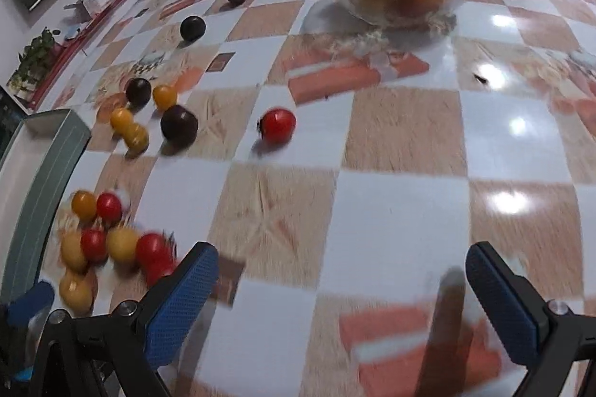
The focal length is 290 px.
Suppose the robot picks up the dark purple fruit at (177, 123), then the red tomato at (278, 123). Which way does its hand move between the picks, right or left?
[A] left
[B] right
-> B
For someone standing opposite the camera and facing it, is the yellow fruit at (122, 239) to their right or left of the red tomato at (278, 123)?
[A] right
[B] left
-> A
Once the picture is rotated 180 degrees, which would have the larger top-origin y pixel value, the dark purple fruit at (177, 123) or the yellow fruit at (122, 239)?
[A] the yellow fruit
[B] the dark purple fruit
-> B
